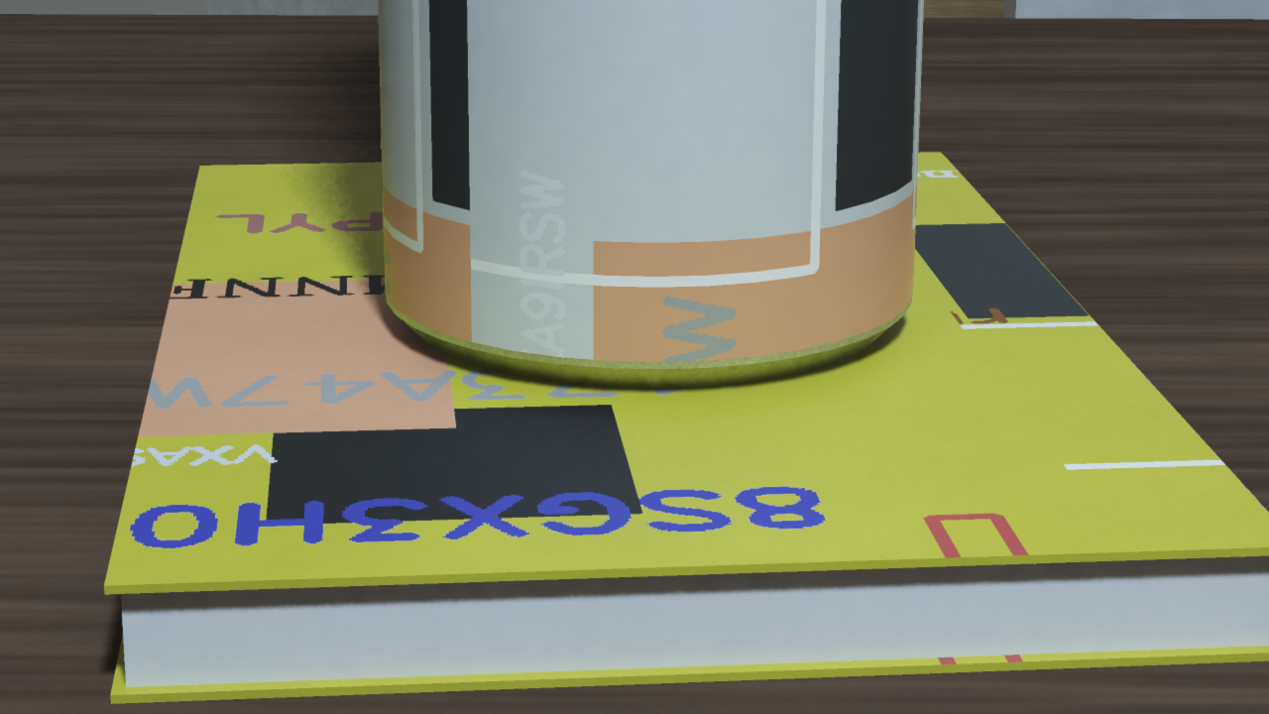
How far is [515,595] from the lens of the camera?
0.294 meters

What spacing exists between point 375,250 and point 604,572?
13.5 centimetres

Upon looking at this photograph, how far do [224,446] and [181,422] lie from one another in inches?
0.43

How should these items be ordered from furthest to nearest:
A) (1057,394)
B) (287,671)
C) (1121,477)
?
1. (1057,394)
2. (1121,477)
3. (287,671)

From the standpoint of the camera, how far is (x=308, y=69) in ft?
2.022

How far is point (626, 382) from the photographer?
1.147 feet

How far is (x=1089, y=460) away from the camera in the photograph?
325mm

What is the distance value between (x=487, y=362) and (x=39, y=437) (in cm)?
6.6

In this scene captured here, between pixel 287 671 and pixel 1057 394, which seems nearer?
pixel 287 671

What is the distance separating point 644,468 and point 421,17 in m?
0.068

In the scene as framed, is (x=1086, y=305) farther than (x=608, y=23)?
Yes

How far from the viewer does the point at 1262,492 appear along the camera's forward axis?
0.355m

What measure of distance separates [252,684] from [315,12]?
14.976 ft

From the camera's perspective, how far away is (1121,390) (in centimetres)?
35.1

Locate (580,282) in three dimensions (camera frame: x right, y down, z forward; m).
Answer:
(-0.007, -0.009, 0.343)

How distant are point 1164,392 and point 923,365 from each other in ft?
0.169

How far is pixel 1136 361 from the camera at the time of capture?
40.9 cm

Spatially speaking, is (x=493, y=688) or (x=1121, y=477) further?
(x=1121, y=477)

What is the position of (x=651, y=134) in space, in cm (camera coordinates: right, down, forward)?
(0.2, -2.8, 33.7)

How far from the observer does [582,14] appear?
0.333 metres

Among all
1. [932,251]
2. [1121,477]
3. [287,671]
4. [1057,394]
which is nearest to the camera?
[287,671]

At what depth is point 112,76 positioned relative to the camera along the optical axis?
60.8cm

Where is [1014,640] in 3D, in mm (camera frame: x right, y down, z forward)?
(42, 32, 301)
